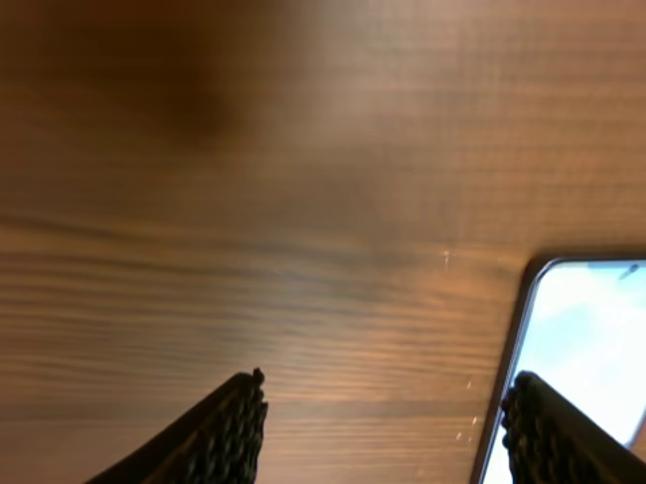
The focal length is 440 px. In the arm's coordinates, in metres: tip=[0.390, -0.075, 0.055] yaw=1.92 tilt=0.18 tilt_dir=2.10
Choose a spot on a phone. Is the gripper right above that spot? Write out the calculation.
Phone: at (606, 309)
Where the gripper would land: (335, 267)
Offset right in the image ≈ 0.108 m
Offset up in the image ≈ -0.027 m
Image right, in the arm's axes = (cos(yaw), sin(yaw)) = (cos(1.92), sin(1.92)) = (-0.342, 0.940)
Image up, in the arm's axes = (-sin(yaw), cos(yaw)) = (-0.940, -0.342)
Move = offset right · image right + offset up · image up = 0.108 · (-0.342, 0.940) + (-0.027) · (-0.940, -0.342) = (-0.012, 0.111) m
Target = tip + move = (0.390, -0.075) + (-0.012, 0.111) = (0.378, 0.036) m
Length of the move = √((-0.012)² + 0.111²) = 0.112 m
Lined up (within 0.02 m)? 0.112 ≥ 0.02, so no
